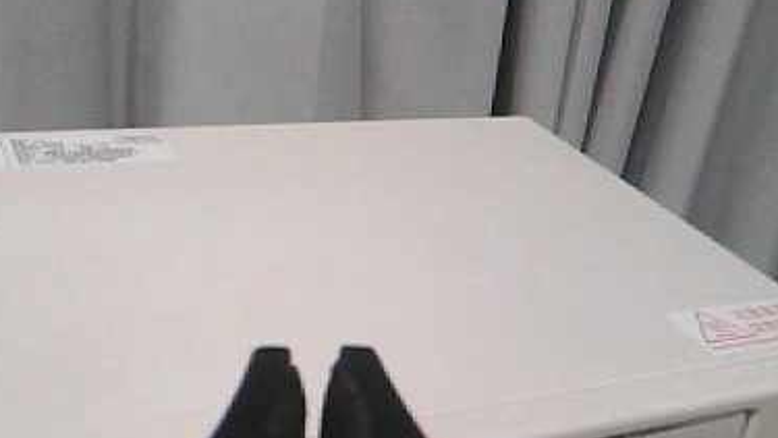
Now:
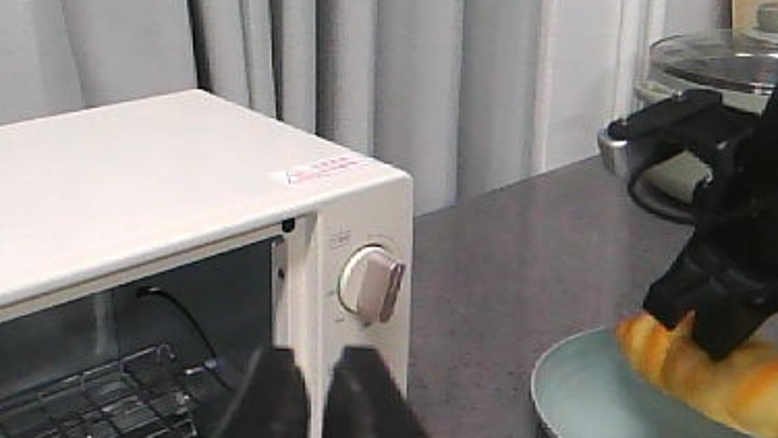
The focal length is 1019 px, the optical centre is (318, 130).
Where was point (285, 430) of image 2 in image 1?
on the gripper
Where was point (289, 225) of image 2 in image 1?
[706, 423]
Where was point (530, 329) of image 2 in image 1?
out of view
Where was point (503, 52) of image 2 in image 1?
out of view
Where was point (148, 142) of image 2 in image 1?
[467, 199]
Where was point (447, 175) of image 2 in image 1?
[771, 256]
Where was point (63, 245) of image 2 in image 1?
hidden
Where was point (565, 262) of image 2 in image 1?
out of view
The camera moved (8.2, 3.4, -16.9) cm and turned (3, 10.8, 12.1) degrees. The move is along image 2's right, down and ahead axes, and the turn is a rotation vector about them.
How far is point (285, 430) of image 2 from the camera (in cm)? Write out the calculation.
Same point in image 1: it moves with the camera, so can't triangulate
Depth by eye ≈ 9.1 cm
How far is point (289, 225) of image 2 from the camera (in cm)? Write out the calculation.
Same point in image 1: (706, 423)
Lens distortion: small
With the camera's turn undone = (706, 423) rotated by (-3, -10.8, -12.1) degrees = (558, 398)
Parallax in x = 558 - 289 = 269 px
Pixels from centre = 558 - 318 = 240 px
Depth = (focal length * move right - pixels from centre * move ahead) / parallax = (1019 * 8.2 - 240 * (-16.9)) / 269 = (8355.8 - (-4056)) / 269 = 12411.8 / 269 = 46.1 cm
